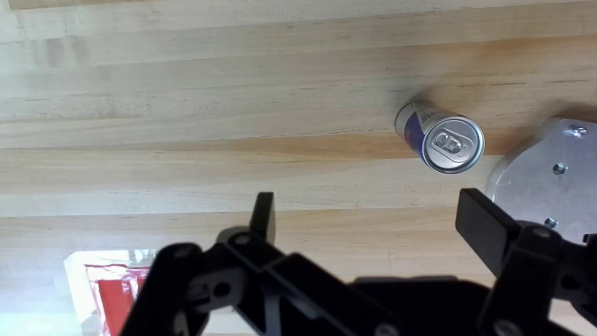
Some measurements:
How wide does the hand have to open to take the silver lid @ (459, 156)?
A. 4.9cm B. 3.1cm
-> A.
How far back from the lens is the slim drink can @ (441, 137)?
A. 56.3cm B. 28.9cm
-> B.
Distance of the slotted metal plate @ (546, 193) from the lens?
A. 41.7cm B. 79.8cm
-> A.
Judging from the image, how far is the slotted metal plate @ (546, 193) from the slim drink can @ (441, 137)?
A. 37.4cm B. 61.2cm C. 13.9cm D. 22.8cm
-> D.
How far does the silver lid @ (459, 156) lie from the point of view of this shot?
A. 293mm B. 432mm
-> A.
